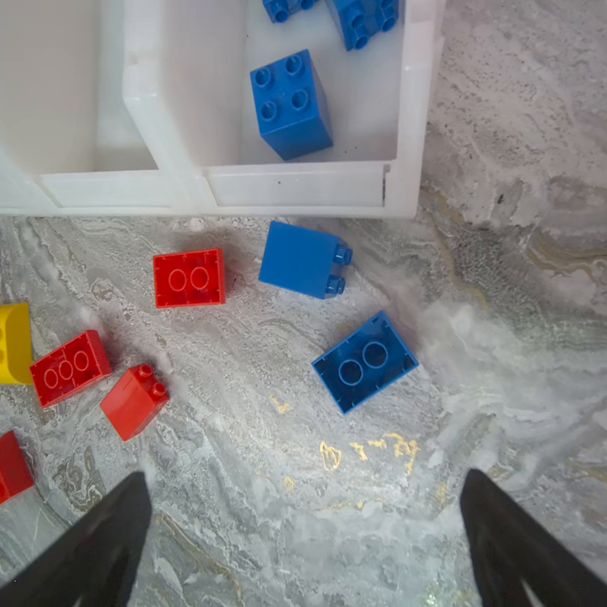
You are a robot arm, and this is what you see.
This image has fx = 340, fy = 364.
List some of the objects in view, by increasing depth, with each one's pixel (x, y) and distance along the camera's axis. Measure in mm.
- blue toy brick: [290, 101]; 165 mm
- blue toy brick: [311, 263]; 178 mm
- blue toy brick: [375, 356]; 181 mm
- red toy brick: [191, 278]; 211 mm
- red toy brick: [131, 405]; 235 mm
- red toy brick: [82, 361]; 243 mm

